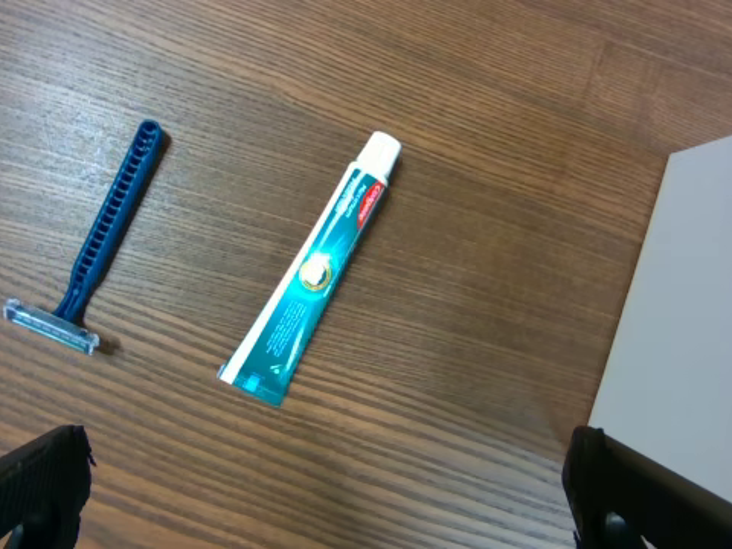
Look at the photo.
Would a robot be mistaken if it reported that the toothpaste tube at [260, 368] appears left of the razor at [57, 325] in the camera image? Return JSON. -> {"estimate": "yes"}
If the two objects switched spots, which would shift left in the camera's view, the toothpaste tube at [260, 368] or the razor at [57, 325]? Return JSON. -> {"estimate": "the toothpaste tube"}
